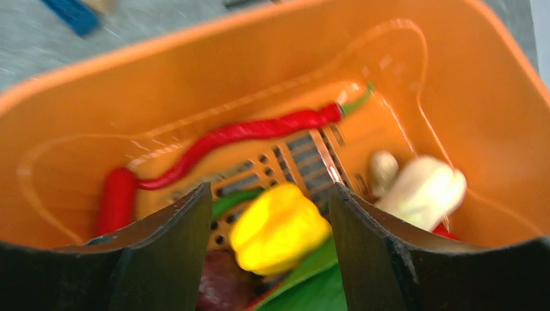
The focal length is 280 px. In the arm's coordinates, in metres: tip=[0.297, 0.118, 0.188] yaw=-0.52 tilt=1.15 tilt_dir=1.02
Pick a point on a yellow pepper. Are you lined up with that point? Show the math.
Yellow pepper: pixel (281, 228)
Spot straight below the gripper: (262, 205)
Gap right in the picture ≈ 0.016 m
Gap up in the picture ≈ -0.020 m
Picture right, in the arm's axes = (cos(yaw), sin(yaw)) = (cos(-0.52), sin(-0.52)) = (0.868, -0.497)
Picture up, in the arm's axes = (-sin(yaw), cos(yaw)) = (0.497, 0.868)
Move = gap right × picture right + gap up × picture up = 0.016 × (0.868, -0.497) + (-0.020) × (0.497, 0.868) = (0.004, -0.025) m
Target = tip + move = (0.297, 0.118) + (0.004, -0.025) = (0.301, 0.093) m
Distance to move = √(0.004² + (-0.025)²) = 0.025 m
Lined up (within 0.02 m)? 0.025 ≥ 0.02, so no
